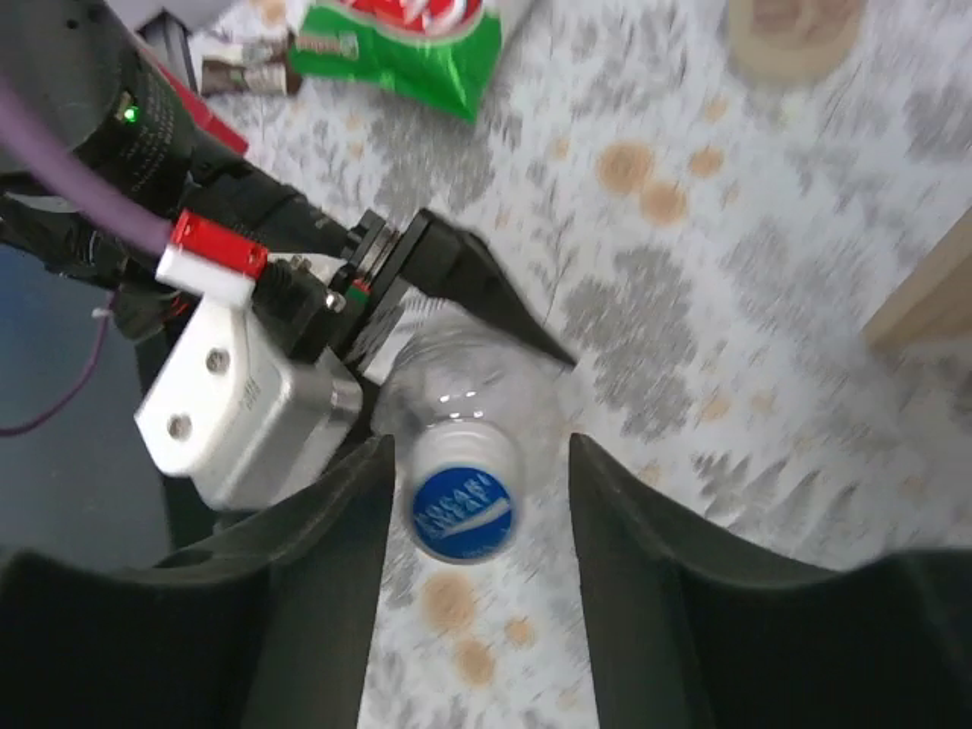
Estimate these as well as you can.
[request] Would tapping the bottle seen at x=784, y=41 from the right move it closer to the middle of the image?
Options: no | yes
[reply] yes
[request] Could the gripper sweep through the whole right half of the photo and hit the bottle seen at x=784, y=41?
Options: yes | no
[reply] yes
